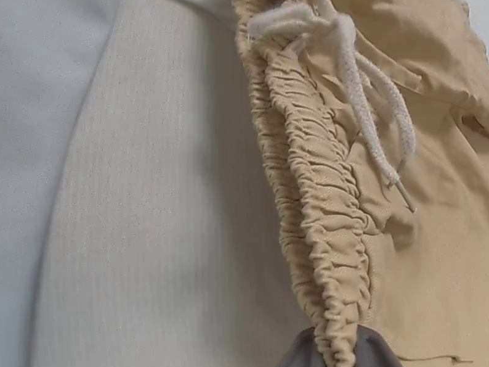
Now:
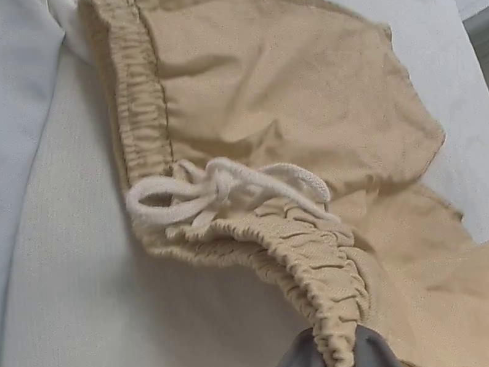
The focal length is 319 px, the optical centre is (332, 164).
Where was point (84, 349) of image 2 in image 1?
[147, 350]
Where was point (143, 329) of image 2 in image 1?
[226, 320]
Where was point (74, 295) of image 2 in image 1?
[135, 276]
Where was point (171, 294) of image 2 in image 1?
[261, 275]
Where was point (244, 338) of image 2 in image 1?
hidden
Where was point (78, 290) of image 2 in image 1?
[141, 269]
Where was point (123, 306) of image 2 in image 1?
[201, 291]
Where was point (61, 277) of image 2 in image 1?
[118, 252]
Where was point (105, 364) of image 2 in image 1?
out of view
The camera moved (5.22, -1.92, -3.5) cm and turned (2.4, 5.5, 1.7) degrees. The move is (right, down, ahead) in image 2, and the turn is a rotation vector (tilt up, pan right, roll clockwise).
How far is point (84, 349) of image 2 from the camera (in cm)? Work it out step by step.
Same point in image 1: (147, 350)
Lens distortion: too large to triangulate
Depth ~ 12.6 cm
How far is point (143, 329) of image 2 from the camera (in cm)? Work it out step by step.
Same point in image 1: (226, 320)
Lens distortion: too large to triangulate
Depth ~ 15.3 cm
